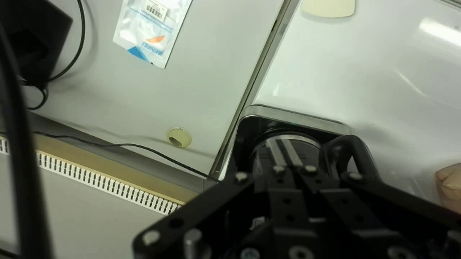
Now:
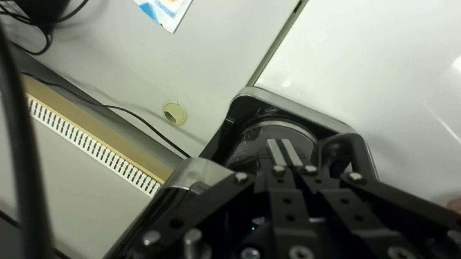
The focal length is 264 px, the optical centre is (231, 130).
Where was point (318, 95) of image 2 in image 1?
[312, 102]
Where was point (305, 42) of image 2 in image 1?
[291, 60]
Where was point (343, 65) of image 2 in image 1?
[328, 73]
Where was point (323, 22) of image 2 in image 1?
[303, 40]
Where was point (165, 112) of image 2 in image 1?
[169, 138]
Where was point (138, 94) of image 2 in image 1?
[142, 127]
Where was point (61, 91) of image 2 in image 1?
[68, 139]
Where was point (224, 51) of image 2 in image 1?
[215, 73]
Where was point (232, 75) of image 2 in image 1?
[227, 92]
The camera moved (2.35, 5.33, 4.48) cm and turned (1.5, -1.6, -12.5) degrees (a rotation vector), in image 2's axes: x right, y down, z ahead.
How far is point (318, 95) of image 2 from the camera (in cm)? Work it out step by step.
In image 1: (312, 102)
Lens distortion: small
Without the rotation = (312, 102) rotated by (-1.5, 1.6, 12.5) degrees = (323, 128)
Shift in y = 128 - 95 = 33 px
Pixels from centre = 128 - 130 = -2 px
Depth = (focal length * move down - pixels from centre * move ahead) / shift = (264 * 5.33 - (-2) * 4.48) / 33 = (1407.12 - (-8.96)) / 33 = 1416.08 / 33 = 42.9 cm
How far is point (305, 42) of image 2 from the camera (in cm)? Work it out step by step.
In image 1: (291, 60)
Lens distortion: small
Without the rotation = (291, 60) rotated by (-1.5, 1.6, 12.5) degrees = (311, 82)
Shift in y = 82 - 42 = 40 px
Pixels from centre = 82 - 130 = -48 px
Depth = (focal length * move down - pixels from centre * move ahead) / shift = (264 * 5.33 - (-48) * 4.48) / 40 = (1407.12 - (-215.04)) / 40 = 1622.16 / 40 = 40.6 cm
